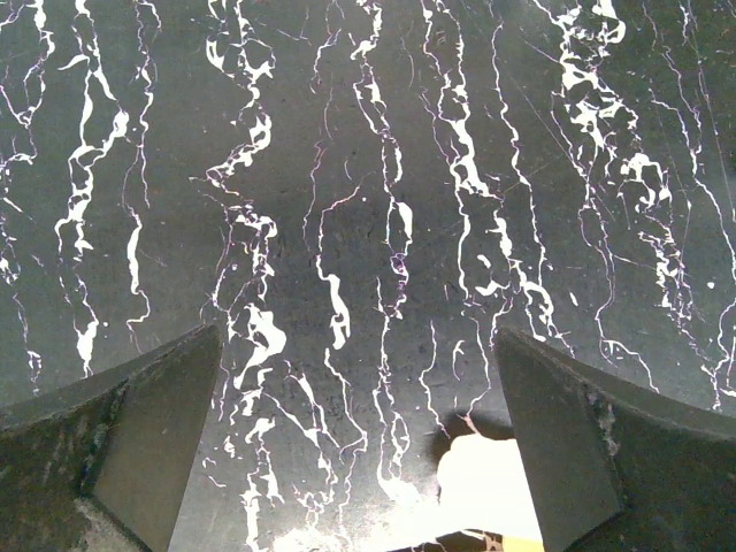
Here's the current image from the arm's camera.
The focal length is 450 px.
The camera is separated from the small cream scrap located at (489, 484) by 0.287 m.
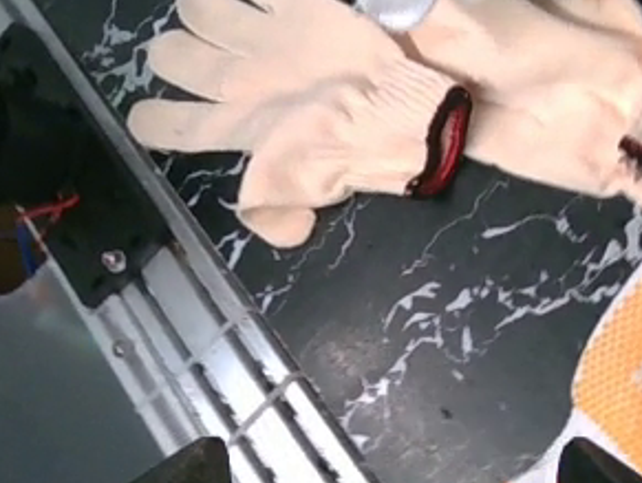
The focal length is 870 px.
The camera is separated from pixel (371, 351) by 0.435 m.
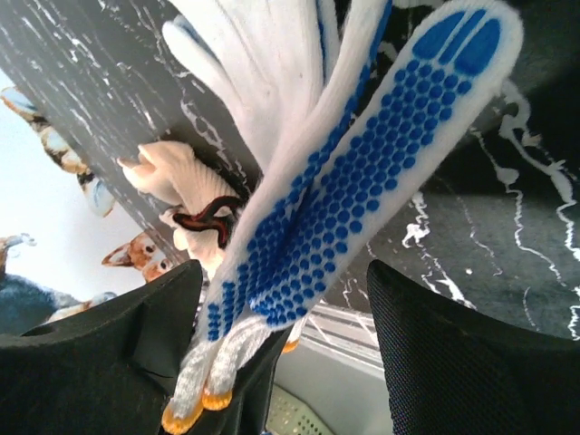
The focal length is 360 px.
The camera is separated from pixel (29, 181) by 0.685 m.
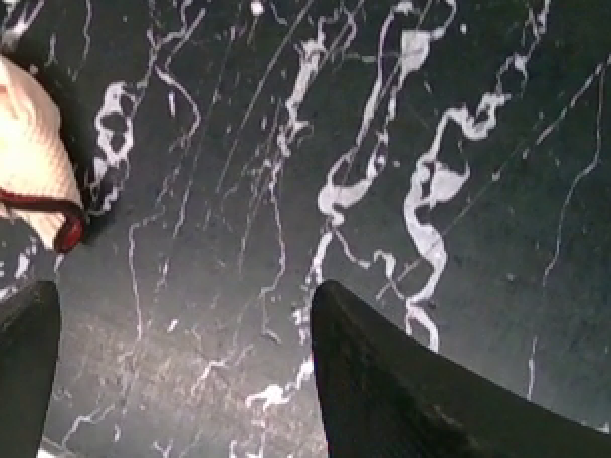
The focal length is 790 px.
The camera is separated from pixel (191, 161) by 0.398 m.
